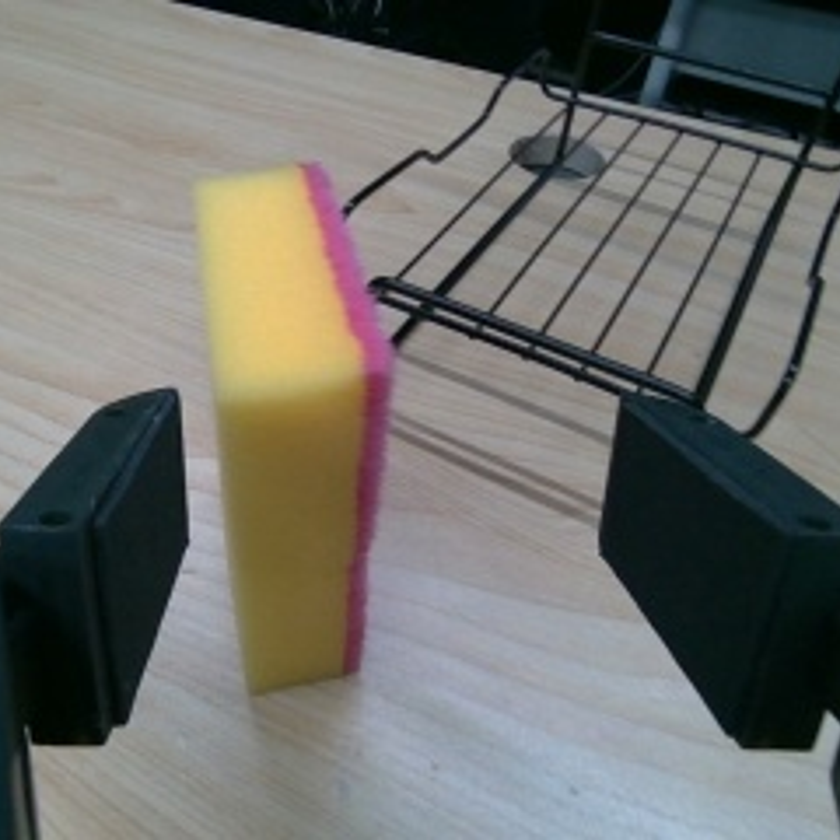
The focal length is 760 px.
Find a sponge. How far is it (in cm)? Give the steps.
Pixel: (302, 351)
Edge pixels: (220, 433), (387, 418)
Size in pixels = √((387 - 220)² + (433 - 418)²) = 168 px
Physical size ≈ 2.8 cm
Distance = focal length × physical size / size in pixels = 760 × 2.8 / 168 = 12.7 cm
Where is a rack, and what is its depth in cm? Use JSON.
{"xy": [589, 264], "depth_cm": 33.3}
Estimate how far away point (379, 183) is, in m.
0.37
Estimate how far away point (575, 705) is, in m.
0.20
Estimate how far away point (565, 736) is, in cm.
19.1
